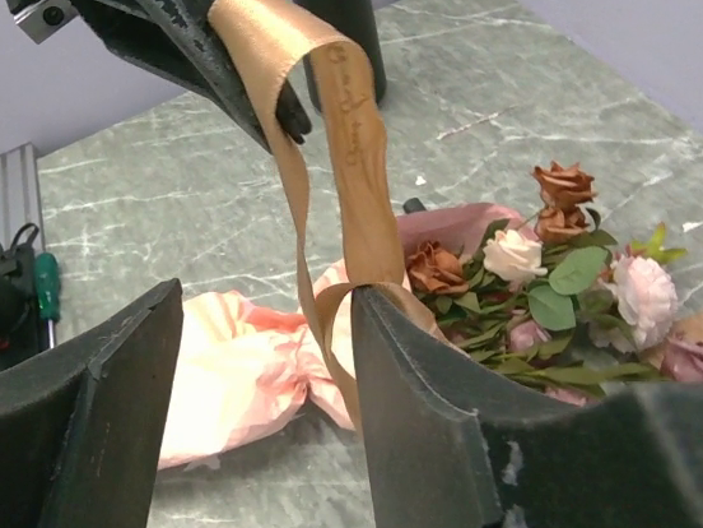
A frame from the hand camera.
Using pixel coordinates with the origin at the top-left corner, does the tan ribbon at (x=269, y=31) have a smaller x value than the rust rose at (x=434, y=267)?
yes
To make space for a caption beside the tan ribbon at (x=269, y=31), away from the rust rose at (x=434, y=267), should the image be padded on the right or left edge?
left
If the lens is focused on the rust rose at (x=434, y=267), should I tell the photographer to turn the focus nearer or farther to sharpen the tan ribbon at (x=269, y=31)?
nearer
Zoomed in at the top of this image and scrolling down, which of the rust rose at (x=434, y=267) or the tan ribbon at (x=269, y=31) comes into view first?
the tan ribbon
